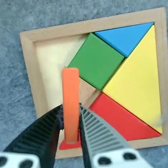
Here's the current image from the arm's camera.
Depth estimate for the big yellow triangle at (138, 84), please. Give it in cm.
approx. 13.9 centimetres

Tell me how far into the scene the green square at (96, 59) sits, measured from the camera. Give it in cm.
approx. 13.5 centimetres

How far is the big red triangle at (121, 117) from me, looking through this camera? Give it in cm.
approx. 14.4 centimetres

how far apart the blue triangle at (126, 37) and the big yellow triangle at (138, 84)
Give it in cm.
approx. 4.2 centimetres

